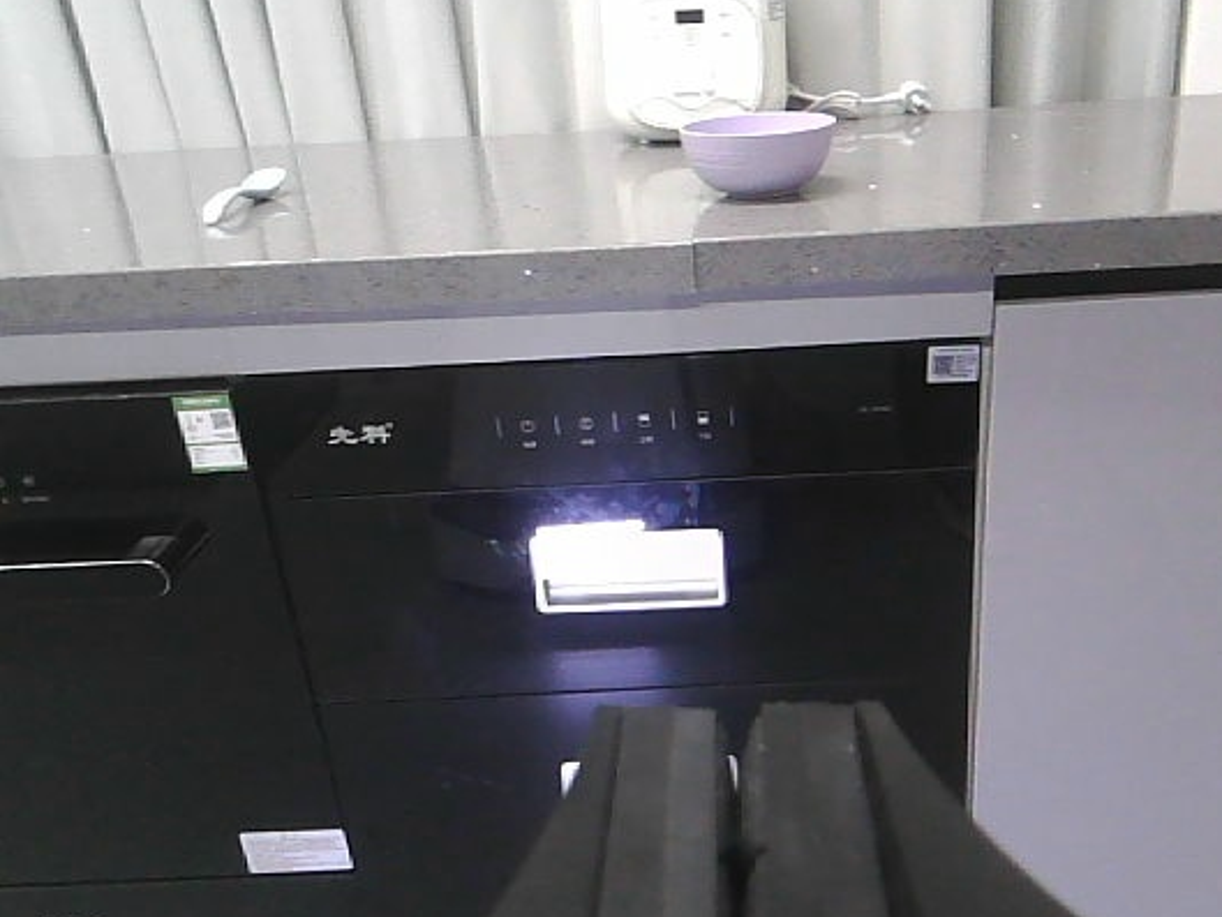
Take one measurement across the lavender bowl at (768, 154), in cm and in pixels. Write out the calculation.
Physical size ≈ 11.4 cm
Edges: (687, 154), (825, 154)
Apparent size = 825 − 687 = 138 px
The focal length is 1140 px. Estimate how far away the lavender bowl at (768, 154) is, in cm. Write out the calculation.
Depth = focal length × physical size ÷ apparent size = 1140 × 11.4 ÷ 138 = 94.2 cm
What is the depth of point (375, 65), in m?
1.43
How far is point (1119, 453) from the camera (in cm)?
92.3
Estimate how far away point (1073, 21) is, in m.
1.39
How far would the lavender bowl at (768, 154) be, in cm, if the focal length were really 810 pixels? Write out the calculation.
Depth = focal length × physical size ÷ apparent size = 810 × 11.4 ÷ 138 = 66.9 cm
